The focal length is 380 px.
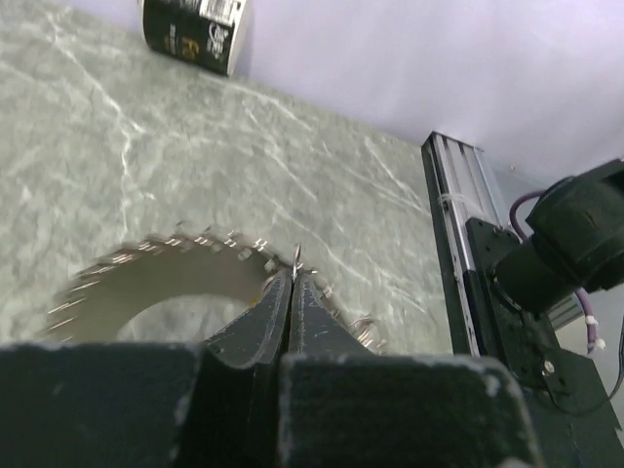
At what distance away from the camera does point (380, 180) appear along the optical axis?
0.45 m

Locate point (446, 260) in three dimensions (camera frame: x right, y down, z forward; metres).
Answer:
(0.142, 0.026, 0.400)

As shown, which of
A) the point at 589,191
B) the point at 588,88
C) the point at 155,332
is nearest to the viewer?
the point at 155,332

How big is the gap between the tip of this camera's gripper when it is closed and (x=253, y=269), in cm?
2.4

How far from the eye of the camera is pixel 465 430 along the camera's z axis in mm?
29

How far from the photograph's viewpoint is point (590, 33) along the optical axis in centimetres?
47.8

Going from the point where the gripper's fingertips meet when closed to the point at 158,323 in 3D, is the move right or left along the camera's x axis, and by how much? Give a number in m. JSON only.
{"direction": "left", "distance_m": 0.094}

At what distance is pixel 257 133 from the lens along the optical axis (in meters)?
0.43

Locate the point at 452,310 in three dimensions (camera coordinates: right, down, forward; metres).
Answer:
(0.133, 0.069, 0.356)

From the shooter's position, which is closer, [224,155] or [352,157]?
[224,155]

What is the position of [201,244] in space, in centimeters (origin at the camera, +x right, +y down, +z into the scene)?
(-4.8, 0.3, 16.9)

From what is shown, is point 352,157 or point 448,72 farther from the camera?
point 448,72

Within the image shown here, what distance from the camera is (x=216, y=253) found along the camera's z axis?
16.8 centimetres

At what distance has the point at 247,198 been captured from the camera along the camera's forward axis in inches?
13.91

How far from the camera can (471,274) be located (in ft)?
1.29

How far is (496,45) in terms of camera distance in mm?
494

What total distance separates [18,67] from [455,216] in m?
0.48

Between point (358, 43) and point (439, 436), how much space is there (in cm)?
55.1

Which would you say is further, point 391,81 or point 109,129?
point 391,81

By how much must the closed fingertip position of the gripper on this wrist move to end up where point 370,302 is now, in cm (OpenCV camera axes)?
(5.7, 3.9, 17.5)

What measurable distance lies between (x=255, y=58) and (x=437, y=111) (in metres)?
0.27

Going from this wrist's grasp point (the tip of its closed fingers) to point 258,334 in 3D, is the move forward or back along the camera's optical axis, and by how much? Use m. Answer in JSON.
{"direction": "back", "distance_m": 0.064}

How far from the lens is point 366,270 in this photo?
0.35 meters

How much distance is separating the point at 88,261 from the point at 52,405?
26.3cm

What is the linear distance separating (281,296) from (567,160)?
652 mm

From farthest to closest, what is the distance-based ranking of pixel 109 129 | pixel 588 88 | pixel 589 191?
1. pixel 588 88
2. pixel 109 129
3. pixel 589 191

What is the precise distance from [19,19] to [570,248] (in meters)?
0.58
